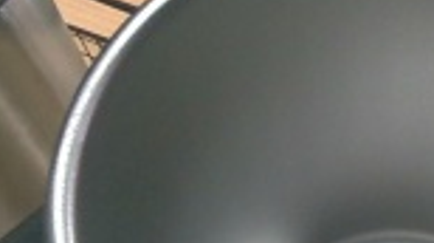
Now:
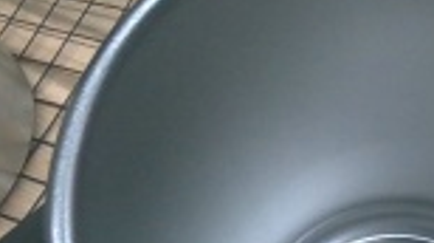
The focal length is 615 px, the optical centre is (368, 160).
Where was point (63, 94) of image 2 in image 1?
hidden
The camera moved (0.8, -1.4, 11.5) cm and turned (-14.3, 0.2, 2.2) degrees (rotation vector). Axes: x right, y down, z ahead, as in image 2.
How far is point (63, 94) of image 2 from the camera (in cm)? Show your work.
Match in image 1: hidden, so can't triangulate
Depth by eye ≈ 20.0 cm
